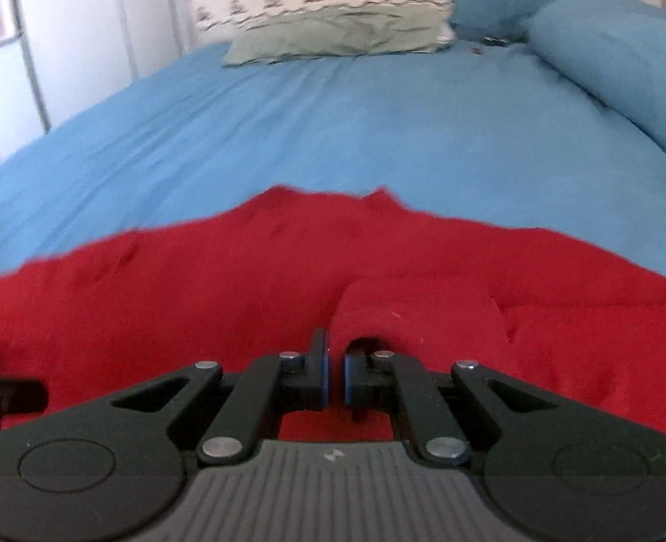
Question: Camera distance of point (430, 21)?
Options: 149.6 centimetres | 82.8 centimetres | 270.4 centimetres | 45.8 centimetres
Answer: 82.8 centimetres

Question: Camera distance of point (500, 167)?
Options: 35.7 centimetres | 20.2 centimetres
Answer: 35.7 centimetres

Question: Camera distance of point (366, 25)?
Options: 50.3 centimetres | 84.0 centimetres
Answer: 84.0 centimetres

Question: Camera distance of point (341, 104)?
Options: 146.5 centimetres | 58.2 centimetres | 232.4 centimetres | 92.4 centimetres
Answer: 58.2 centimetres

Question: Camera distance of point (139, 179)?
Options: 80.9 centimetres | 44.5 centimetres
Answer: 44.5 centimetres

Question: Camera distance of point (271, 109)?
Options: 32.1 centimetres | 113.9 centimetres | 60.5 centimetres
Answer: 60.5 centimetres

